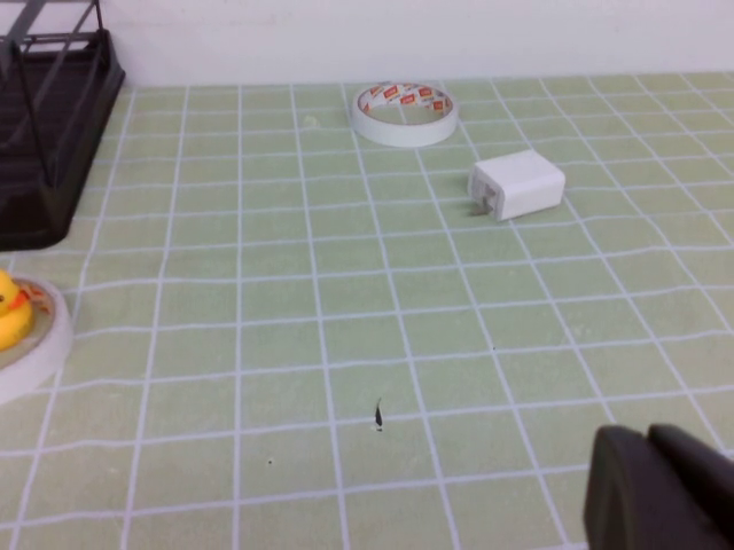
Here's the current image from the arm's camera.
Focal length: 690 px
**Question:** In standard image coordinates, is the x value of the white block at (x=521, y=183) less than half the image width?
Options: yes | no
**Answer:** no

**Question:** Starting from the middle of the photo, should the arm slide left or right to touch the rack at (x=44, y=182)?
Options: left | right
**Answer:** left

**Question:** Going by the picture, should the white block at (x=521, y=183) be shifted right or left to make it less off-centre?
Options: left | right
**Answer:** left

